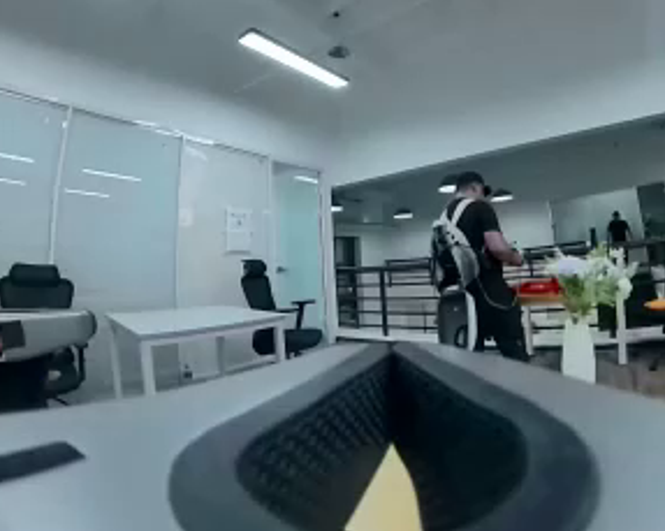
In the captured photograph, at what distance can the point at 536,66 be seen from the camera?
2.760m

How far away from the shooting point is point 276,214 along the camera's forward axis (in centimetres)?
403.9

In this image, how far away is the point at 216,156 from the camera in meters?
3.417

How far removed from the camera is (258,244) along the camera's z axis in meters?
3.770

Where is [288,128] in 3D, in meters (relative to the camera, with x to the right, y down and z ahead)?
(-0.579, -1.645, 4.082)

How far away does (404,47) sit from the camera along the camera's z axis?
11.578 feet

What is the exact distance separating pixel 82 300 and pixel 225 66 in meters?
2.717

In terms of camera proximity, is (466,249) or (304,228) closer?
(466,249)

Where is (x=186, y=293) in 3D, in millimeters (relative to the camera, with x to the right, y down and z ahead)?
(-1326, 283, 3228)

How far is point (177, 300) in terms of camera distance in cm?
317.0

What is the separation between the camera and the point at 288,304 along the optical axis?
4.130 meters

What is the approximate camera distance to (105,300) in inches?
108.65

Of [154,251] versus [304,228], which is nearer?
[154,251]

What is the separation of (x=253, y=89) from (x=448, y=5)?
2.396m

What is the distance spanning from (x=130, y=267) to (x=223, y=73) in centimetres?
222.8

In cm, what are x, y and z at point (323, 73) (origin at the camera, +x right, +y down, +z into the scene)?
(-12.8, -169.6, 281.5)

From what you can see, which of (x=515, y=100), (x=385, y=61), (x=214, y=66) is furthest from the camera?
(x=385, y=61)

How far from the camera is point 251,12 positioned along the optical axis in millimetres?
2802

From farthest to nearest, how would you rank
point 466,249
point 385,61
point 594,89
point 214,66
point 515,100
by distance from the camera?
point 385,61 > point 214,66 > point 515,100 > point 594,89 > point 466,249

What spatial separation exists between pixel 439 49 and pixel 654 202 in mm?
3928

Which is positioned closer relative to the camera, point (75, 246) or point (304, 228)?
point (75, 246)

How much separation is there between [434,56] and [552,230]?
3234 millimetres

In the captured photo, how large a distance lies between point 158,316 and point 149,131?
1.685m
